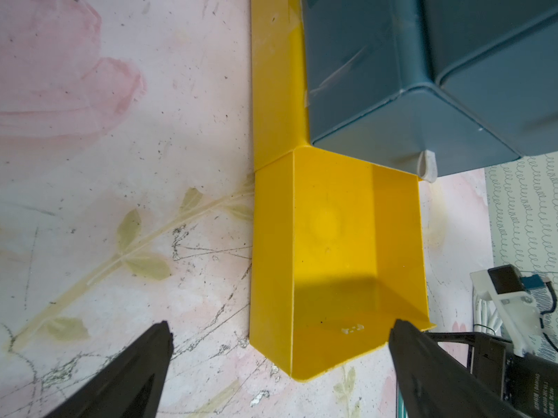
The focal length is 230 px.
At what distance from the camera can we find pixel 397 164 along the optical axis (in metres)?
0.203

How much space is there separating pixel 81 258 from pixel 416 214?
0.303 m

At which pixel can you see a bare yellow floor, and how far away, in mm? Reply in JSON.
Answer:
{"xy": [336, 235], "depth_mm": 265}

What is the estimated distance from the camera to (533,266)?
1.937 feet

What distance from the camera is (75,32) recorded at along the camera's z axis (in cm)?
15.5

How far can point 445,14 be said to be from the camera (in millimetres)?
95

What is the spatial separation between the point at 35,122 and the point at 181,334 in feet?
0.504

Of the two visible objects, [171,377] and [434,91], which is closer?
[434,91]

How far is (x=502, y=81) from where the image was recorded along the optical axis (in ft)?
0.316

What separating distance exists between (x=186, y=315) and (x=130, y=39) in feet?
0.643

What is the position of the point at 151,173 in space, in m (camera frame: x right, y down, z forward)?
(-0.092, -0.024, 0.171)

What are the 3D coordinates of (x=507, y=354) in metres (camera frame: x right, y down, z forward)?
(0.245, 0.146, 0.252)

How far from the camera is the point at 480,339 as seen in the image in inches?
10.86

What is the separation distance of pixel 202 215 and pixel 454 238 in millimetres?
506

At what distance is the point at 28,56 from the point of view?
14.0 centimetres

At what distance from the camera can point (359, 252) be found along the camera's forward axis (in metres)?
0.287

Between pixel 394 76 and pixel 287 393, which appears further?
pixel 287 393

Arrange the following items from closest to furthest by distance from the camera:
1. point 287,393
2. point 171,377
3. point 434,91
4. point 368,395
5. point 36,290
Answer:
point 434,91 < point 36,290 < point 171,377 < point 287,393 < point 368,395
